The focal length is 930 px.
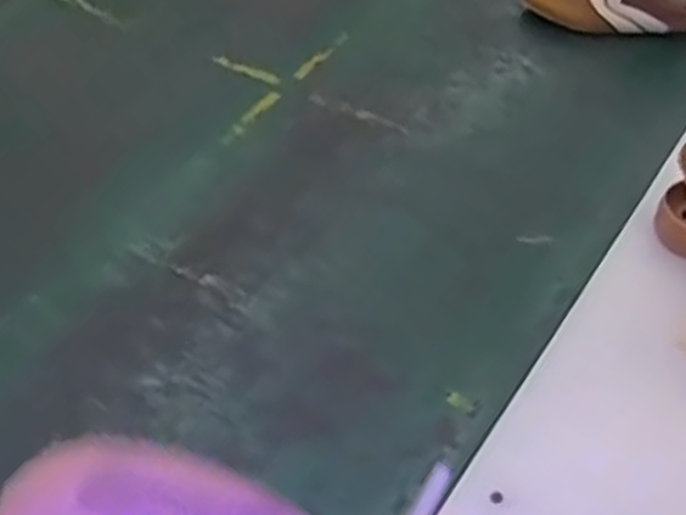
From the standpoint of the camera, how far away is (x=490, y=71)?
1109mm

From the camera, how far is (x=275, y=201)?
3.104 ft

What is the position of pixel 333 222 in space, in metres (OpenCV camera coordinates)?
(-0.008, -0.035, 0.924)

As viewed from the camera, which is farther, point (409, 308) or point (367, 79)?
point (367, 79)

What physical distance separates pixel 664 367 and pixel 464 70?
49.7 cm

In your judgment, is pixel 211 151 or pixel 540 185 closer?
pixel 540 185

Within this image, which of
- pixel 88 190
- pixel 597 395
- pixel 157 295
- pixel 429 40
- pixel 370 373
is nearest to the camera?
pixel 597 395

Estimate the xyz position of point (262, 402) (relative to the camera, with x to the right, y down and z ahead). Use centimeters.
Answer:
(-6.6, 12.1, 79.8)

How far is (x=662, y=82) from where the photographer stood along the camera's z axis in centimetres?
106.5

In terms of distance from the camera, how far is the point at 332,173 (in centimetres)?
96.3

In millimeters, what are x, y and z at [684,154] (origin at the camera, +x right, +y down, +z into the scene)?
(302, -91, 794)

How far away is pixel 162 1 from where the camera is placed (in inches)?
49.07

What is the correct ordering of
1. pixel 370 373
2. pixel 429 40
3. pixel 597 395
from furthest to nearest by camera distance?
pixel 429 40 → pixel 370 373 → pixel 597 395

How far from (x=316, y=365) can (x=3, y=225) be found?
36.5cm

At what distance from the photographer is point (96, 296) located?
0.893 meters

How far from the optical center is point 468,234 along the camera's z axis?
89.6 centimetres

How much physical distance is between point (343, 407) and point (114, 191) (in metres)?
0.370

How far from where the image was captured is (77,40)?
1.199 metres

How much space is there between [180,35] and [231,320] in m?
0.473

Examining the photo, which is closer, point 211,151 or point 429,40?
point 211,151

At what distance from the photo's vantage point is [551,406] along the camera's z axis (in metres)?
0.729

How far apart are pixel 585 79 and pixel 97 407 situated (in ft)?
2.059

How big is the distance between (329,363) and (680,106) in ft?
1.677
